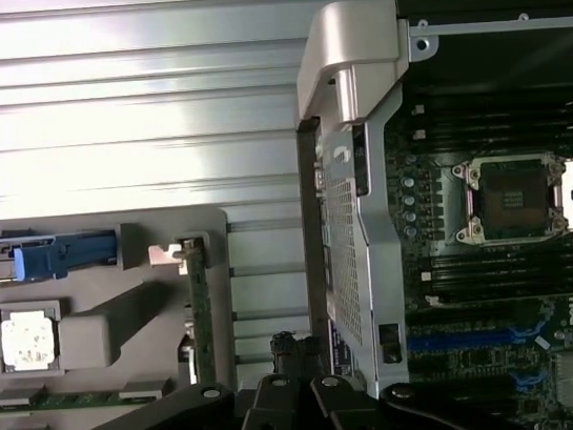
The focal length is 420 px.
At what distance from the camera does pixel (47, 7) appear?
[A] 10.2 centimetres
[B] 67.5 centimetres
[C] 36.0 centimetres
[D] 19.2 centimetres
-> [C]
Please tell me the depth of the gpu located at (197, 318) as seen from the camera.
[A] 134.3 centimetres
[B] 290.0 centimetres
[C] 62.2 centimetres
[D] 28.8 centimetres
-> [D]
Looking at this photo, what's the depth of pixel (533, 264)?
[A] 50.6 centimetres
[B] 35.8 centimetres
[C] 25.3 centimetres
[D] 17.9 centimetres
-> [B]
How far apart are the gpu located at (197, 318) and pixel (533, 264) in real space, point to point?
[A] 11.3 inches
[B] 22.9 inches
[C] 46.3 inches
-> [A]
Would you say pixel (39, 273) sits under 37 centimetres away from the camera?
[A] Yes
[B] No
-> [A]
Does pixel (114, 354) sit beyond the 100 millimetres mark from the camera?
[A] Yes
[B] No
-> [A]
